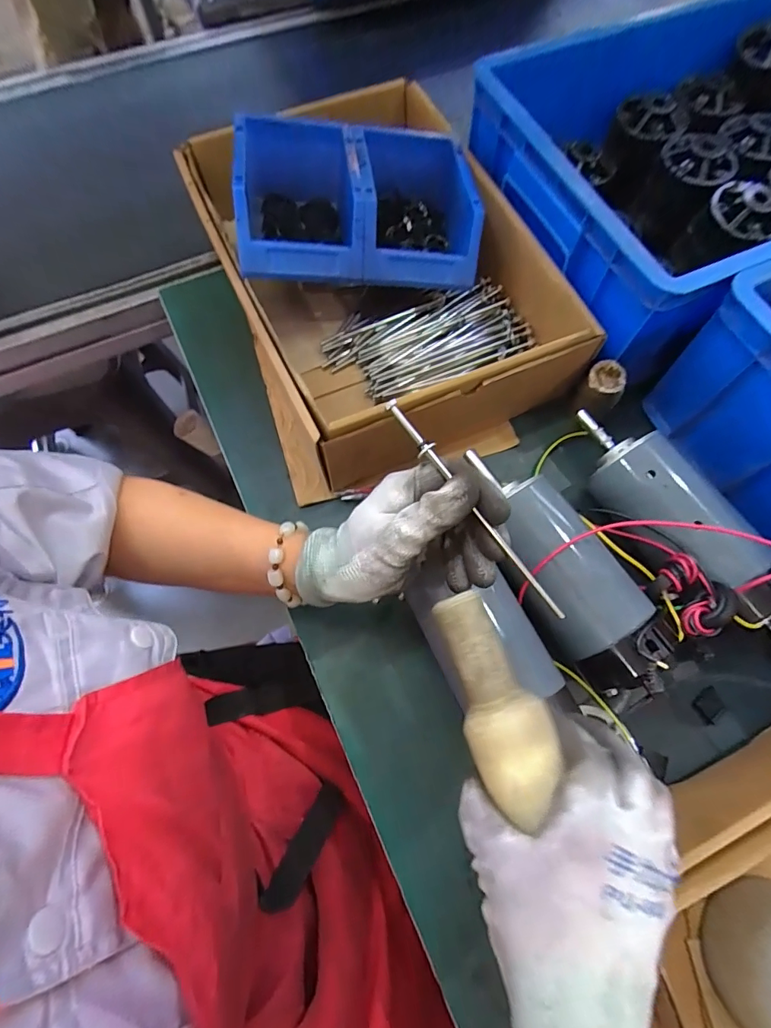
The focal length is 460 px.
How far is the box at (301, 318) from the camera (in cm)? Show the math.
Opposite edges: (354, 90), (482, 454)
True size ≈ 37.8 cm
Apparent size = sqrt((482 - 354)^2 + (454 - 90)^2) = 386 px
Distance = focal length * true size / apparent size = 460 * 37.8 / 386 = 45.0 cm
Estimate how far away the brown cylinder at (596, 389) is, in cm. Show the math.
Opposite edges: (611, 359), (576, 413)
True size ≈ 5.9 cm
Apparent size = sqrt((611 - 576)^2 + (413 - 359)^2) = 64 px
Distance = focal length * true size / apparent size = 460 * 5.9 / 64 = 42.4 cm
